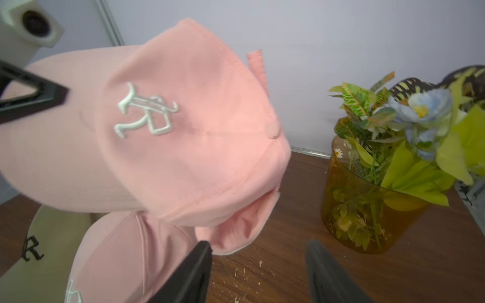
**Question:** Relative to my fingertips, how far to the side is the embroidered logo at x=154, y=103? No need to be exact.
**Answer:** 8 centimetres to the left

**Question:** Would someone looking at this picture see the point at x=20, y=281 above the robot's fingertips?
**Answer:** No

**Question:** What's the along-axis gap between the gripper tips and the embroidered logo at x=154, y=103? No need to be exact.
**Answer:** 7 centimetres

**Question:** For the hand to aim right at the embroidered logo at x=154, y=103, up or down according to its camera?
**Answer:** Up

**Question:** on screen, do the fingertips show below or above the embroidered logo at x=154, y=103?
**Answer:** Below

